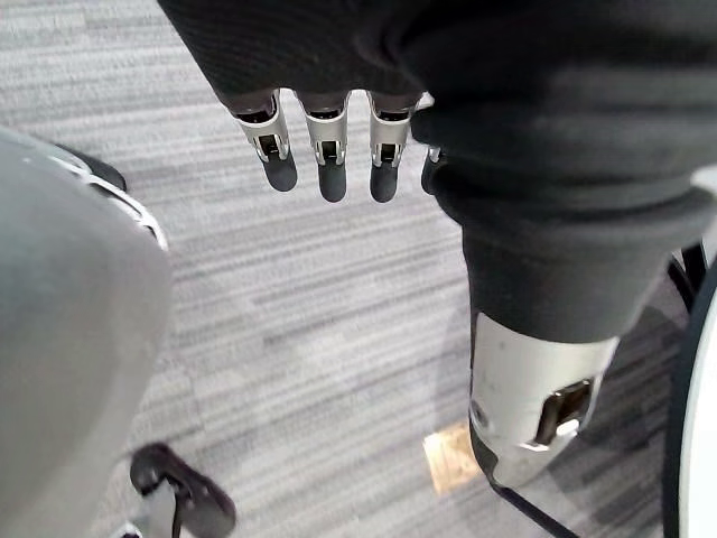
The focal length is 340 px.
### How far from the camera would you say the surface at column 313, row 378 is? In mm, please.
Approx. 561 mm

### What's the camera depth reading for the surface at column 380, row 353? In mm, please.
Approx. 597 mm

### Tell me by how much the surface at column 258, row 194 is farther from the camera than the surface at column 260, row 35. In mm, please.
Approx. 468 mm

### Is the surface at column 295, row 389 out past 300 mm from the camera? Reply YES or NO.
YES

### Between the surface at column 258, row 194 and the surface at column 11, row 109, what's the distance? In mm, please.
Approx. 331 mm

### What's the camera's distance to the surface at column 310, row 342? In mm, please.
Approx. 560 mm

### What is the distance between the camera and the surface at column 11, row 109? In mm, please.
Approx. 447 mm

